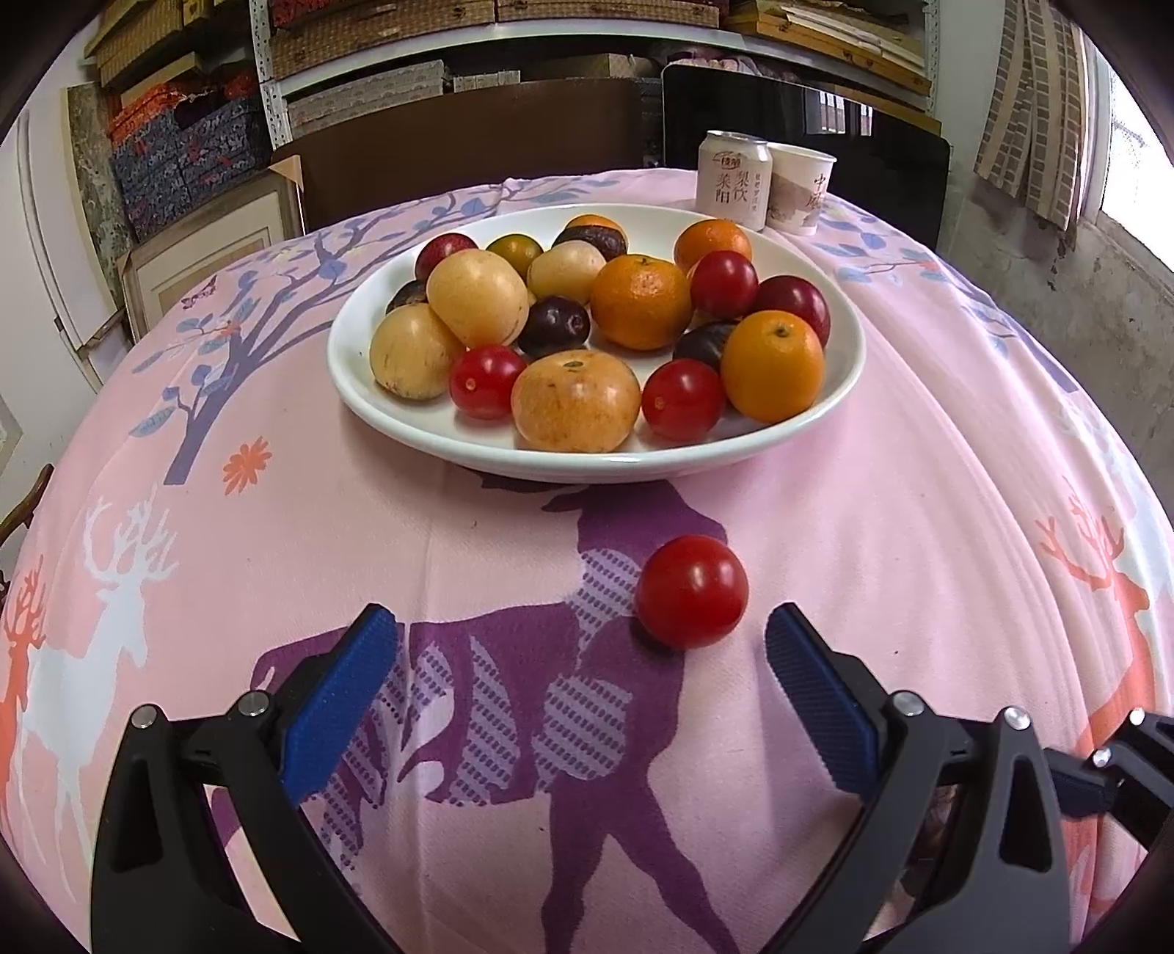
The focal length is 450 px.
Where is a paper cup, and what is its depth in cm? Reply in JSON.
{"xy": [802, 188], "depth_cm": 30.3}
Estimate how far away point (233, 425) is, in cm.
19.5
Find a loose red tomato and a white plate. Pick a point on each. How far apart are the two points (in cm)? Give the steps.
Loose red tomato: at (692, 591), depth ≈ 10.7 cm
White plate: at (588, 464), depth ≈ 11.8 cm
Difference across the image ≈ 4.1 cm
Depth difference = 11.8 - 10.7 = 1.1 cm
Straight-line distance = √(difference across the image² + depth difference²) = √(4.1² + 1.1²) = 4.2 cm
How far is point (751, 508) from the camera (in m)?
0.15
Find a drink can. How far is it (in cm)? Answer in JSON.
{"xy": [732, 177], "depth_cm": 29.4}
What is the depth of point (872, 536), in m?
0.14
